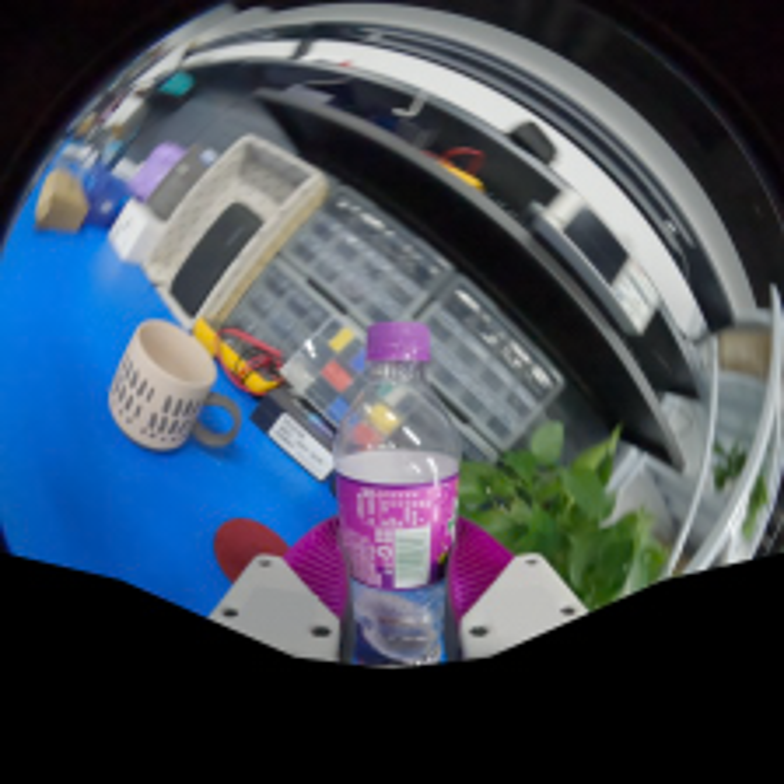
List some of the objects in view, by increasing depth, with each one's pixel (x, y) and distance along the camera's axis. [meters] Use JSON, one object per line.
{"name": "beige mug", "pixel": [141, 337], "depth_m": 0.203}
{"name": "red round coaster", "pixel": [239, 540], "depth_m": 0.222}
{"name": "green leafy plant", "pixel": [467, 488], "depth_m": 0.377}
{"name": "yellow multimeter", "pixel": [211, 341], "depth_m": 0.424}

